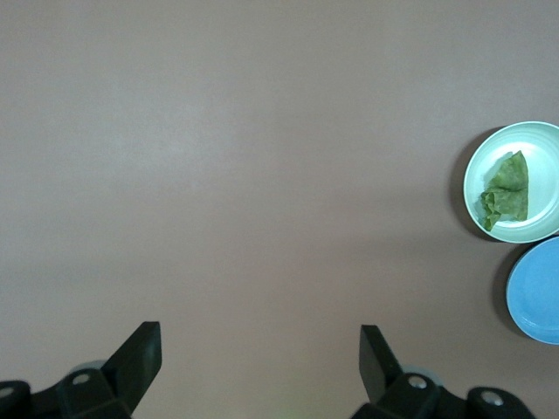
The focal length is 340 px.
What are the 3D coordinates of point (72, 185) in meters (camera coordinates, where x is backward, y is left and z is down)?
(-0.586, 0.365, -0.049)

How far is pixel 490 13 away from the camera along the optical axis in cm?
53.0

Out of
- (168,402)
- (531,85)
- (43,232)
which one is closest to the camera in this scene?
(531,85)

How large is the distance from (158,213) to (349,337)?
410mm

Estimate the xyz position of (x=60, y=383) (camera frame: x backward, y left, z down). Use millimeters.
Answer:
(-104, 68, 53)

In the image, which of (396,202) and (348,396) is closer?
(396,202)

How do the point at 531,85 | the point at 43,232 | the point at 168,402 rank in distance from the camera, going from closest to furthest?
the point at 531,85, the point at 43,232, the point at 168,402

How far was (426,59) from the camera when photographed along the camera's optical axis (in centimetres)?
54.3

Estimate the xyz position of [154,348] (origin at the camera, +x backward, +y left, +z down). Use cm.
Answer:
(-14.4, 5.5, 5.8)

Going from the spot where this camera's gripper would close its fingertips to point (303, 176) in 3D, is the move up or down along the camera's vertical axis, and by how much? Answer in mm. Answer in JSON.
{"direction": "up", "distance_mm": 124}

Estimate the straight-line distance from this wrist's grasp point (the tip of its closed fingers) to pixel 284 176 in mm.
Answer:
430

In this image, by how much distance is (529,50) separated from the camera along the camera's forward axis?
21.16 inches

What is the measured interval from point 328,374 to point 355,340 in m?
0.085

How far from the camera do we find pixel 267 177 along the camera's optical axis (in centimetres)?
57.7

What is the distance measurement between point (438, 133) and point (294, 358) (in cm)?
47.1

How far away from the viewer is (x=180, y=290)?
612 millimetres

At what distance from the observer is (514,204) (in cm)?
55.0

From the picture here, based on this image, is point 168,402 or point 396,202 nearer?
point 396,202

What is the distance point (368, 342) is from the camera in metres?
0.135

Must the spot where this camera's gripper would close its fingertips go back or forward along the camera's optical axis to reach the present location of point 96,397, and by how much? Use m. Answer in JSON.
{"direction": "back", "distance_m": 0.069}

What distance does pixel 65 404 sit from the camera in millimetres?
93

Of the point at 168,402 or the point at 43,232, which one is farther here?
the point at 168,402

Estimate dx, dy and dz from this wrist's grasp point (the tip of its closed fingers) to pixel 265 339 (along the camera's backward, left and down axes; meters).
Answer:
(-0.459, 0.021, 0.170)

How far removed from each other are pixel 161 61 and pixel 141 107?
0.082 metres

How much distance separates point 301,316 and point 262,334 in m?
0.081

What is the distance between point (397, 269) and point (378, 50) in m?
0.370

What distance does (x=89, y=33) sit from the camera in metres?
0.546
